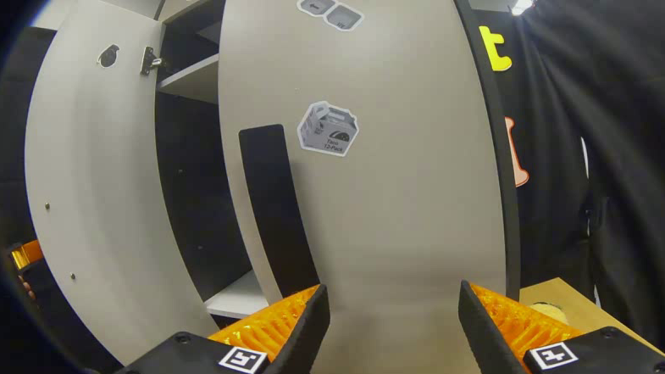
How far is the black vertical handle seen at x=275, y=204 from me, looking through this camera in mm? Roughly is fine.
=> 196
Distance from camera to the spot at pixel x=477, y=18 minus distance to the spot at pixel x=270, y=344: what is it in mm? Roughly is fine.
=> 808
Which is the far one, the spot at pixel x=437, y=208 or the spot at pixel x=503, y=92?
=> spot at pixel x=503, y=92
